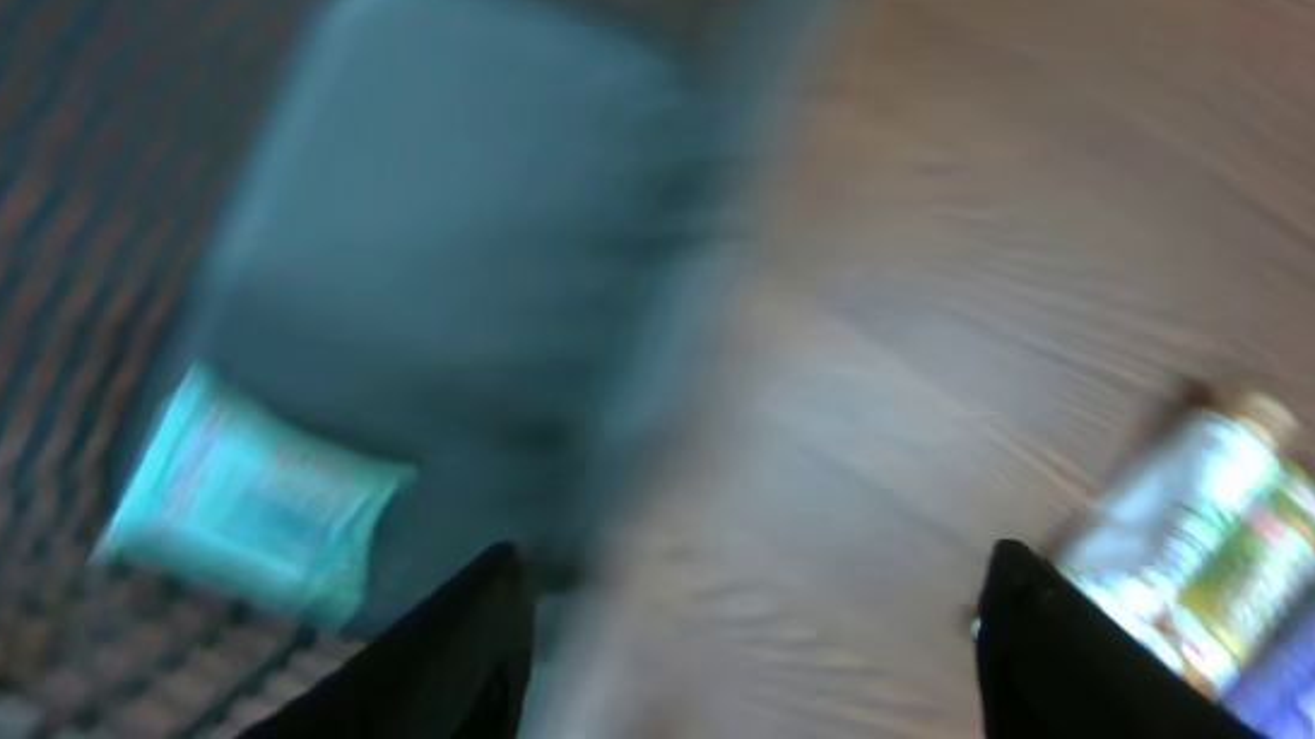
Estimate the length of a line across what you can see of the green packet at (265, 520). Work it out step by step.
Physical size ≈ 13.0 cm
Opposite edges: (140, 460), (366, 569)
Apparent size = √((366 − 140)² + (569 − 460)²) = 251 px
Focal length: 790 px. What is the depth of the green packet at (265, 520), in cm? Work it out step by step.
Depth = focal length × physical size ÷ apparent size = 790 × 13.0 ÷ 251 = 40.9 cm
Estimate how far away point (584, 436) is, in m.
0.45
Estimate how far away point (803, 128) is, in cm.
48.2
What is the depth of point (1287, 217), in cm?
50.0
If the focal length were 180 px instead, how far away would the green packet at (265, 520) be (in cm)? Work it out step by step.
Depth = focal length × physical size ÷ apparent size = 180 × 13.0 ÷ 251 = 9.3 cm
